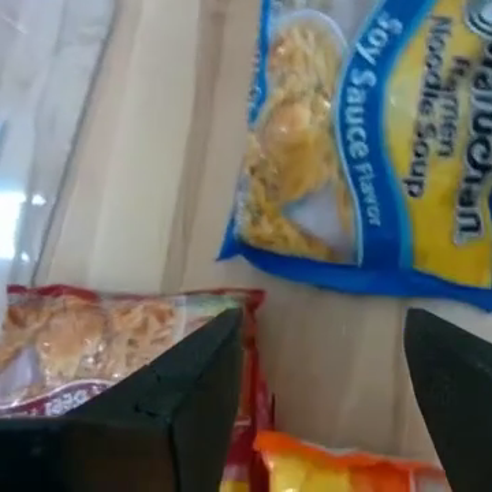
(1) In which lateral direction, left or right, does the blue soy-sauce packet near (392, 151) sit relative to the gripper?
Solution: To grasp the blue soy-sauce packet near (392, 151), the jaws have to slide right.
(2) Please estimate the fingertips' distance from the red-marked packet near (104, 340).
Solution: The distance separating the red-marked packet near (104, 340) from the fingertips is 123 mm.
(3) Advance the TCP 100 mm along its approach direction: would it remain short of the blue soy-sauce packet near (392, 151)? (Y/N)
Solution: N
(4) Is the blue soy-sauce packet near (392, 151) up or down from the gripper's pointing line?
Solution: In the end effector's frame, the vertical direction toward the blue soy-sauce packet near (392, 151) is up.
